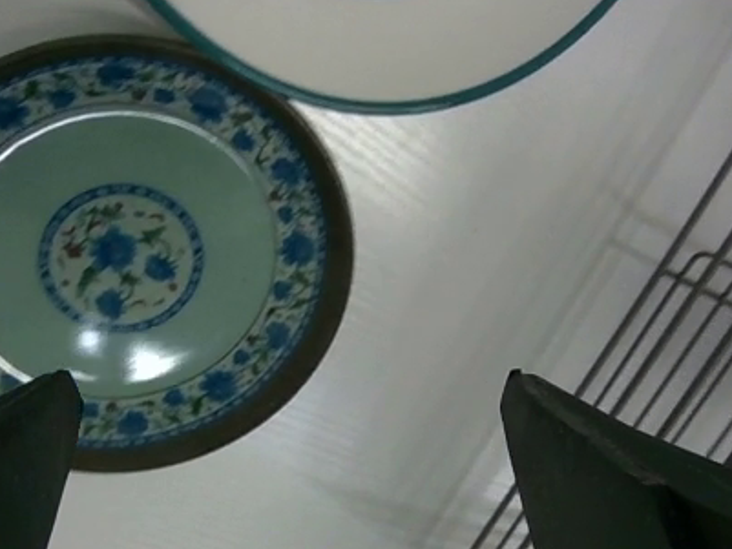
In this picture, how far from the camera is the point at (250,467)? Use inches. 11.5
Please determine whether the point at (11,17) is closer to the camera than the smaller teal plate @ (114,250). yes
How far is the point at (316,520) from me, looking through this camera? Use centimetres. 31.6
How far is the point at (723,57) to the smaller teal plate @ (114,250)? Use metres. 0.244
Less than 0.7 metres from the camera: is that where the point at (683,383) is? yes
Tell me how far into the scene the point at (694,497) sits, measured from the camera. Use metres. 0.081
